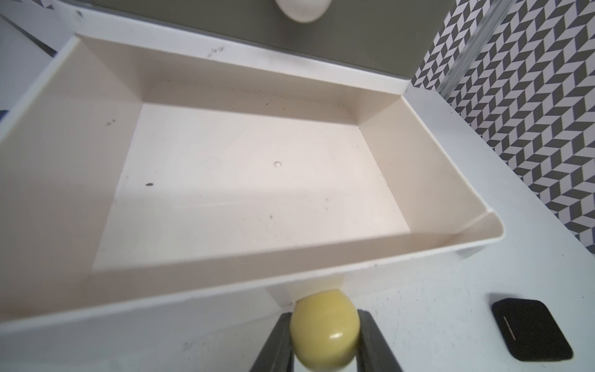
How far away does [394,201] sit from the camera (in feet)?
0.599

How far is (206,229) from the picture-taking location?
12.0 centimetres

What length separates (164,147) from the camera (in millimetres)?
141

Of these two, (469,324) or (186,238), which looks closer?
(186,238)

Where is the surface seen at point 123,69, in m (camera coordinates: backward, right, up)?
(-0.128, -0.117, 0.074)

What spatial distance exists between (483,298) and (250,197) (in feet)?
0.943

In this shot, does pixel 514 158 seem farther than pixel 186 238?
Yes

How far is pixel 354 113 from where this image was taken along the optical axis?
227 mm

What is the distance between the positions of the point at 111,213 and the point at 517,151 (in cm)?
75.2

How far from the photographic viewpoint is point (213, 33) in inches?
4.15

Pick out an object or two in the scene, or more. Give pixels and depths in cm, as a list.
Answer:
- yellow knob [323, 333]: 7.8 cm

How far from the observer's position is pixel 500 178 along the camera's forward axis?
1.429ft

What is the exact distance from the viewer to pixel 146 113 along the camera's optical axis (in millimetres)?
149

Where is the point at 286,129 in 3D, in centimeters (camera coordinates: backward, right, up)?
(-18.8, -2.5, 5.8)

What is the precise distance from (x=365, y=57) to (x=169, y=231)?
0.516 ft

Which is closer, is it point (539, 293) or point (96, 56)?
point (96, 56)

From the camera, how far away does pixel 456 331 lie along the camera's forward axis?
8.39 inches

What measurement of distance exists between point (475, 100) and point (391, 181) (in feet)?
2.071
